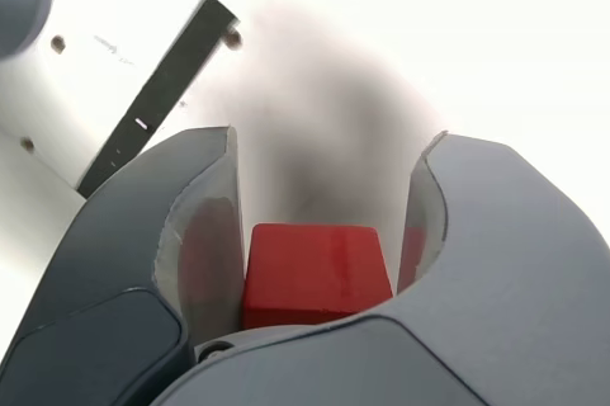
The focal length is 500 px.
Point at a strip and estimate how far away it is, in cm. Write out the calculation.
Location: (164, 90)
Edges: (139, 90), (170, 111)
Span in the image = sqrt((170 - 139)^2 + (111 - 90)^2) = 37 px
Physical span: about 2.0 cm
Distance from the camera = focal length * physical span / span in the image = 500 * 2.0 / 37 = 27.0 cm
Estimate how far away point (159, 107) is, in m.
0.274
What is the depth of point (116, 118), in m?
0.284
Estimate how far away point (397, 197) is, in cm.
25.9
